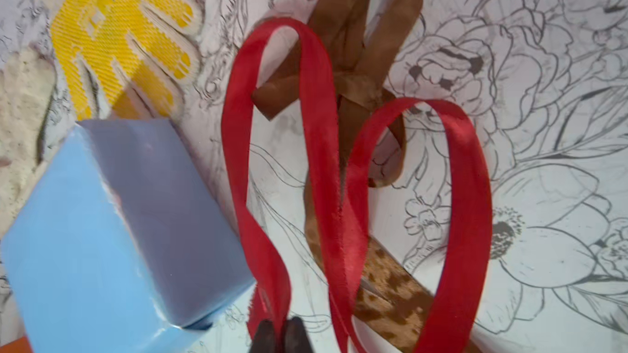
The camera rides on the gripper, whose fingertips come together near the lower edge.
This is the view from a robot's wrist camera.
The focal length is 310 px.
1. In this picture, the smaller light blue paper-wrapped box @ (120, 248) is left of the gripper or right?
left
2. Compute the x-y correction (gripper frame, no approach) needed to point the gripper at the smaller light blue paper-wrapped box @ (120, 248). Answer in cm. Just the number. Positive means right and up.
(-8.7, -2.5)
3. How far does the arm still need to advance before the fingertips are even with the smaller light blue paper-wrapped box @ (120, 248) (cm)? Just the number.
6.6
